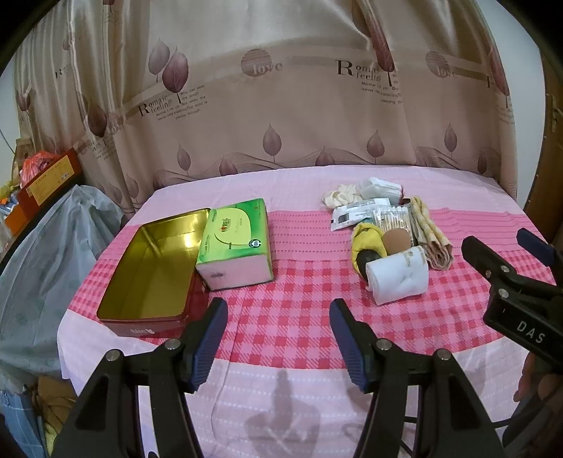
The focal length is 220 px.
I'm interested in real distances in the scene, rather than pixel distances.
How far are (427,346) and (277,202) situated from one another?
383 mm

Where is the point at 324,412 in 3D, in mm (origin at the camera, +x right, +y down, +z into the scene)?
(46, 166, 160)

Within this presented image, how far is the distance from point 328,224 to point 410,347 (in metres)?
0.248

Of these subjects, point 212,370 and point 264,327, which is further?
point 264,327

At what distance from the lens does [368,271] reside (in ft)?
0.768

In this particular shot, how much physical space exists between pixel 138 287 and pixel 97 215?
0.702 meters

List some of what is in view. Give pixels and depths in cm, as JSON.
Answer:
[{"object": "green tissue box", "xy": [236, 243], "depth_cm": 27.3}, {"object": "brown sponge ball", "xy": [397, 240], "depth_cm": 25.6}]

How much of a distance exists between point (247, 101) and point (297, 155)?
0.664ft

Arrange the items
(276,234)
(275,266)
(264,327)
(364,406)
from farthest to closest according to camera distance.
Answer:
(276,234) > (275,266) > (264,327) > (364,406)

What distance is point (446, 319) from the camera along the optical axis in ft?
0.650

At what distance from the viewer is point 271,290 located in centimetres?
28.7

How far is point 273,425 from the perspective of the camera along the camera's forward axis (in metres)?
0.155

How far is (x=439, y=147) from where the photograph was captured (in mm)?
448

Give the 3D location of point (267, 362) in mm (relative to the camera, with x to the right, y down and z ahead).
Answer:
(-11, 131, 212)

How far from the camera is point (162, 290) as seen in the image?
31.9cm

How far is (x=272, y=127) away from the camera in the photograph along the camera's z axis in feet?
1.686

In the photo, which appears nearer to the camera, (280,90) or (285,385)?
(285,385)

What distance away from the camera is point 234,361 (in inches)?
8.45
